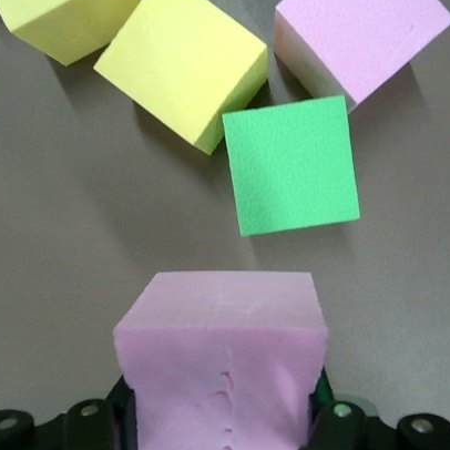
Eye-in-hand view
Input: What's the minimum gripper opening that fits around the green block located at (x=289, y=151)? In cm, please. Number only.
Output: 5.8
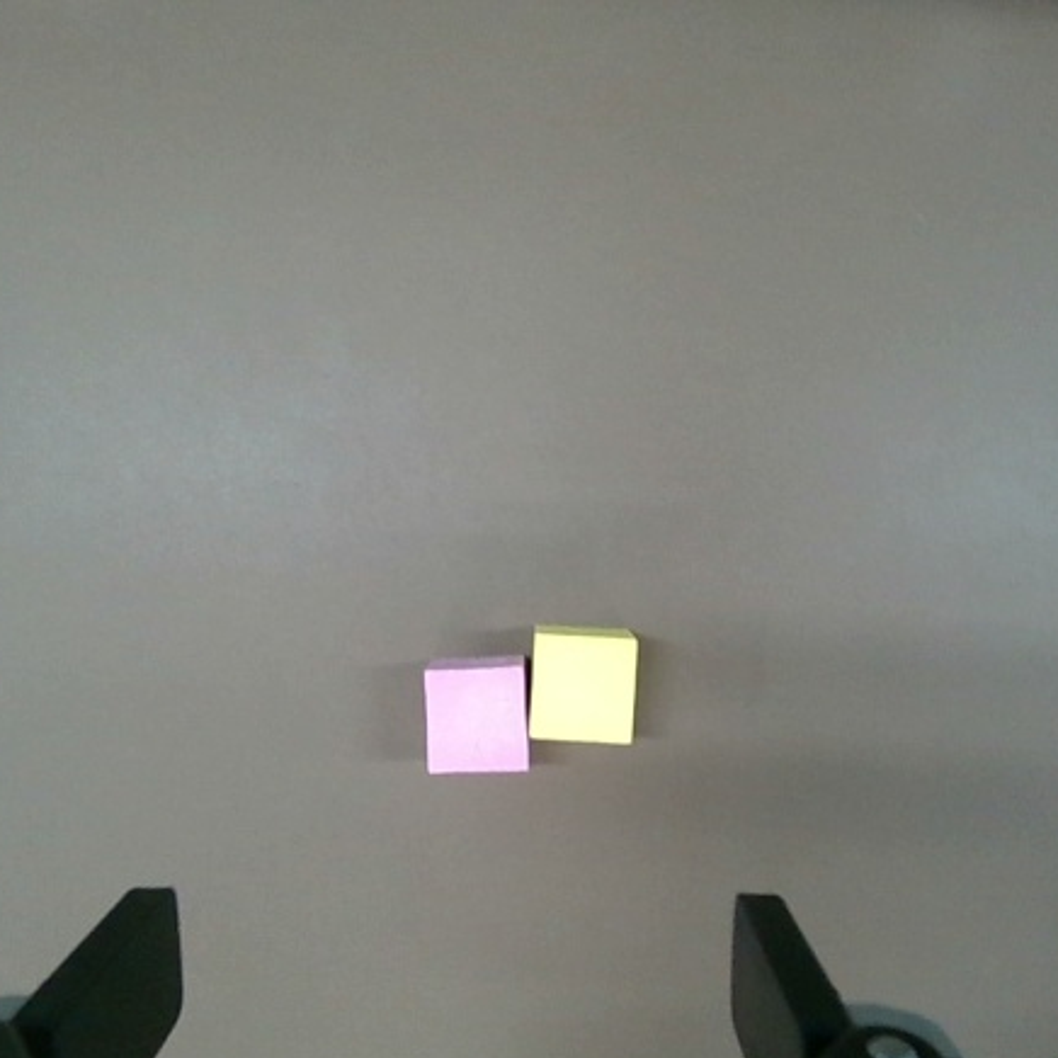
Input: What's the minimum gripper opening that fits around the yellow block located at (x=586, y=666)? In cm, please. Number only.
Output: 6.0
